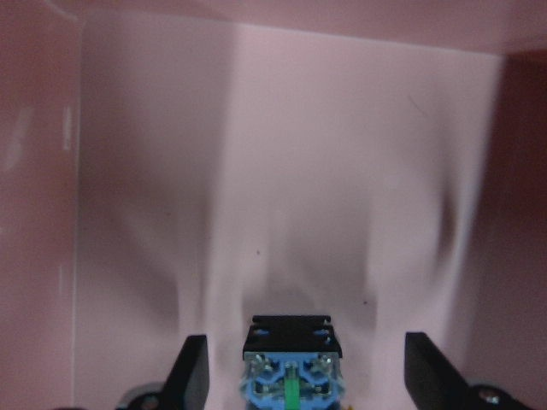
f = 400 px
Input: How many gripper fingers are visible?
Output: Two gripper fingers.
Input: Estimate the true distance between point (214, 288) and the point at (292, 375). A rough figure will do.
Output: 5 cm
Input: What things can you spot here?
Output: I can see a pinkish bin, a blue and black component with a green piece, and two black gripper fingers.
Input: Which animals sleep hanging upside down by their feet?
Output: Most bats sleep hanging upside down by their feet.
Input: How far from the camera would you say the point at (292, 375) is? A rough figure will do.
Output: 14 cm
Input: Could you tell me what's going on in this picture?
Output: A wrist or gripper camera looks down into a pale pinkish bin, with a small blue and black part with a green piece sitting between two dark gripper fingers.
